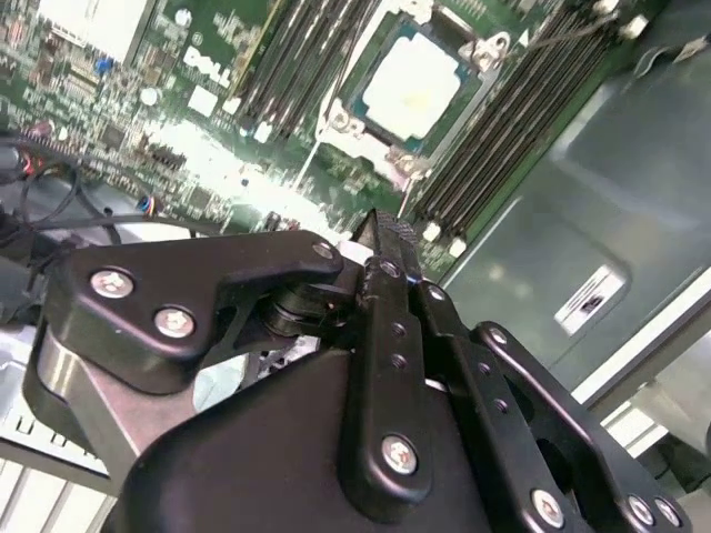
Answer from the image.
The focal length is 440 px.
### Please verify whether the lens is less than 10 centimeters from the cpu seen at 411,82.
No

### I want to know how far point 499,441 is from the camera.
About 7.7 centimeters

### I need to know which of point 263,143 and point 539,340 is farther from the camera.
Point 263,143

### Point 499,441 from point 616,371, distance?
About 10.1 centimeters

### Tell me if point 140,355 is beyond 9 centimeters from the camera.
No

